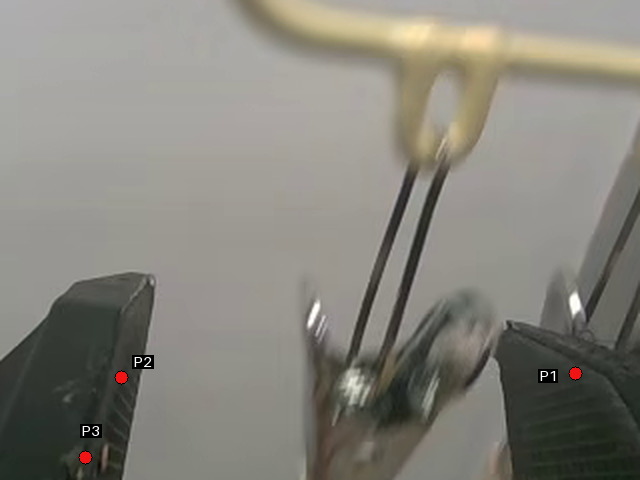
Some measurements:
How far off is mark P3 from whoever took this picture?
64 mm.
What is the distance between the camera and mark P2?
77 mm.
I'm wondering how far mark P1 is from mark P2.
49 mm.
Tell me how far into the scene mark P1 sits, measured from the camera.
88 mm.
